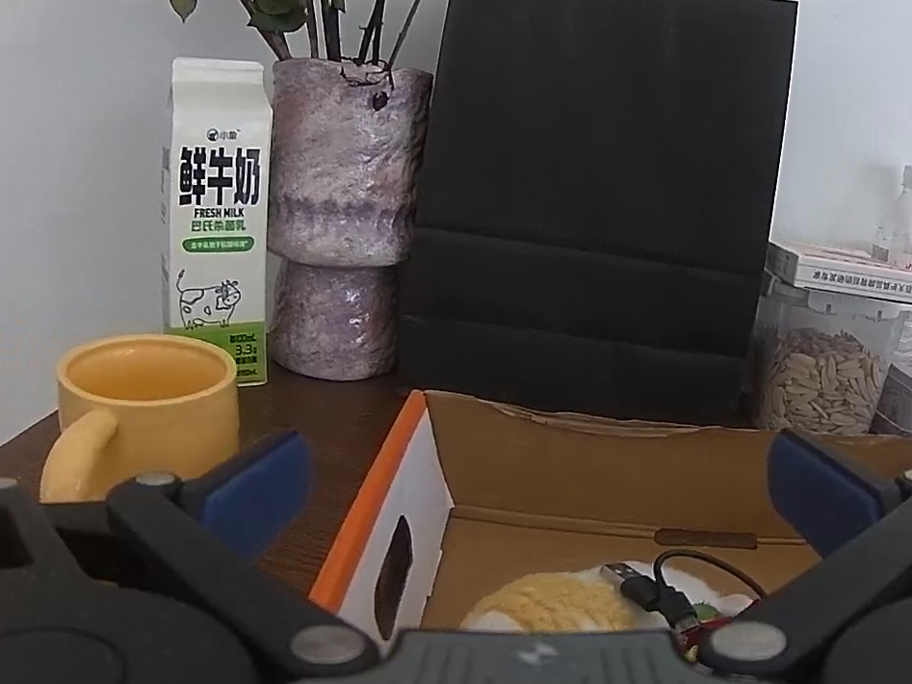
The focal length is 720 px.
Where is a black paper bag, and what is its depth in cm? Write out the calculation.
Location: (598, 212)
Opposite edges: (420, 170), (772, 218)
Size in pixels = √((772 - 420)² + (218 - 170)²) = 355 px
Actual size ≈ 25.3 cm
Distance from the camera = focal length · actual size / size in pixels = 720 · 25.3 / 355 = 51.3 cm
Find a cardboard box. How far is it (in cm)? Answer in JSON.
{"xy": [612, 465], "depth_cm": 35.9}
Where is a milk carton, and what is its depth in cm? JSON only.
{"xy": [218, 220], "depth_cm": 45.7}
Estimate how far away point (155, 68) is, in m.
0.60
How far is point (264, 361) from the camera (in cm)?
49.9
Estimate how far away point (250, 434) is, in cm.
42.5
